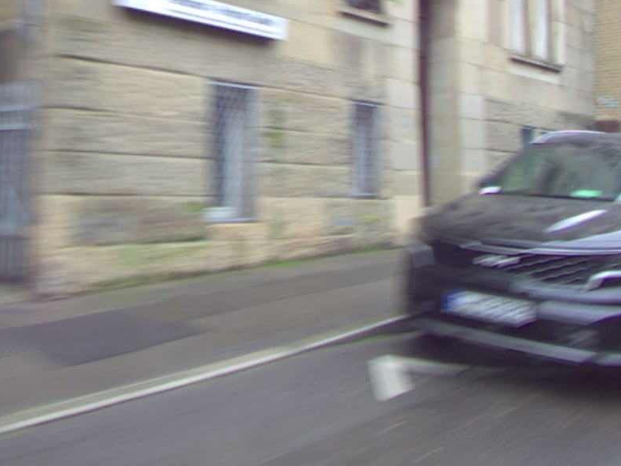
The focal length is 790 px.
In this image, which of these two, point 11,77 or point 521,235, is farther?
point 11,77

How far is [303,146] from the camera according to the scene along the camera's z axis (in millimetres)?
9571

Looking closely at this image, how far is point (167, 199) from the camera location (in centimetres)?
783

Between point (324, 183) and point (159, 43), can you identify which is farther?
point (324, 183)

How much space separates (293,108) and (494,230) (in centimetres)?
431

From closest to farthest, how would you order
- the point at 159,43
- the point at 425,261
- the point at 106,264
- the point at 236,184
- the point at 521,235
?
the point at 521,235, the point at 425,261, the point at 106,264, the point at 159,43, the point at 236,184

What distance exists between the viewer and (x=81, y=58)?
6.95 m

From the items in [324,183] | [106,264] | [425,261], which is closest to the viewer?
[425,261]

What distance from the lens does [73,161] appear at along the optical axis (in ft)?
22.7

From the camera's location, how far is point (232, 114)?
9.07 m

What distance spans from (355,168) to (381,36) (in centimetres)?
176

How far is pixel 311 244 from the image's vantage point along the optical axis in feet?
31.9

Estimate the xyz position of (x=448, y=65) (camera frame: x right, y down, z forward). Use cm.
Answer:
(212, -254, 1287)

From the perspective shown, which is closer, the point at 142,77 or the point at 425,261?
the point at 425,261

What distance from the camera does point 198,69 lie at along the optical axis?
825 cm

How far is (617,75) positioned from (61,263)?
16.4 meters

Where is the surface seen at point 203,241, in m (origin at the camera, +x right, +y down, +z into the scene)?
(-1.12, 0.10, 8.26)

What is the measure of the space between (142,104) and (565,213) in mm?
3938

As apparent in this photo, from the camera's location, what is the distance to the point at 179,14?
797 centimetres

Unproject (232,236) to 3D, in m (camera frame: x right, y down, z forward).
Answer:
(-0.85, 0.04, 8.60)

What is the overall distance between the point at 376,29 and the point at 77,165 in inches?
212

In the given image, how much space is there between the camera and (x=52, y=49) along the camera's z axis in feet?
22.8

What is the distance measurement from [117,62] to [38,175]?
1324mm
